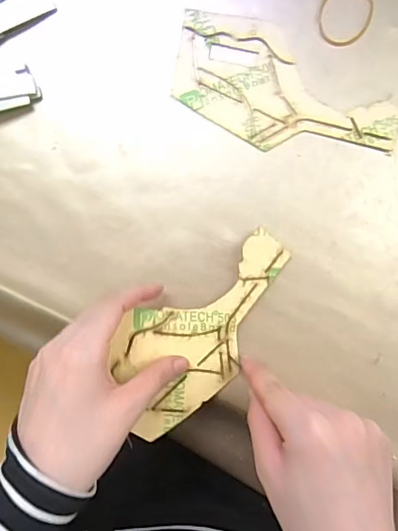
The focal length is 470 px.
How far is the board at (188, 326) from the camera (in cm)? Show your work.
Edge pixels: (117, 382), (285, 249)
Physical size ≈ 15.1 cm
Size in the image = √((285 - 117)² + (382 - 249)²) = 214 px
Distance = focal length · physical size / size in the image = 470 · 15.1 / 214 = 33.2 cm
